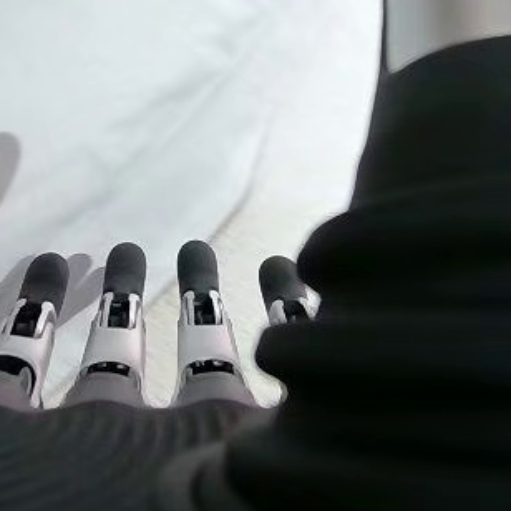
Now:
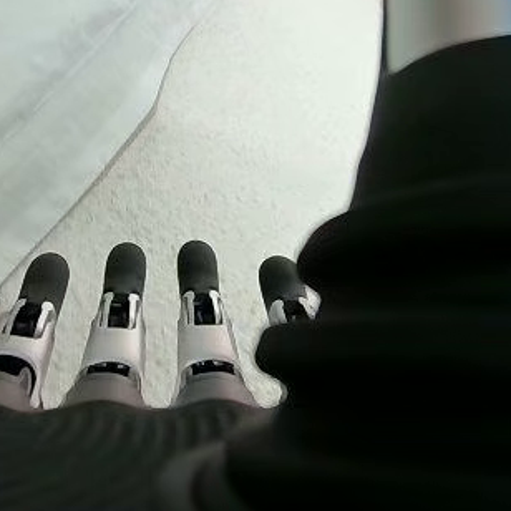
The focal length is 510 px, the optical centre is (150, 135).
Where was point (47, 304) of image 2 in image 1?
on the gripper
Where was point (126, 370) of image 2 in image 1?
on the gripper
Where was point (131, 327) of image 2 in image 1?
on the gripper
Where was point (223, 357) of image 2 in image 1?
on the gripper
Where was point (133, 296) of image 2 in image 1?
on the gripper
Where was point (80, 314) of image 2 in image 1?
hidden
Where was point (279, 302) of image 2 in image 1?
on the gripper
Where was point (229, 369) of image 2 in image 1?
on the gripper
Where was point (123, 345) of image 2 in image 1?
on the gripper
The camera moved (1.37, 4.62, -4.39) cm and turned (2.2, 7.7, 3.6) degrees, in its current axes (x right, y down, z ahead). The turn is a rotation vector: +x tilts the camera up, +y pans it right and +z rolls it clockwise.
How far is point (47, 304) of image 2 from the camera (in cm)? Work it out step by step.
Match in image 1: it moves with the camera, so can't triangulate
Depth by eye ≈ 11.8 cm
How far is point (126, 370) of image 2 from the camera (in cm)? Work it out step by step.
Match in image 1: it moves with the camera, so can't triangulate
Depth by eye ≈ 9.8 cm
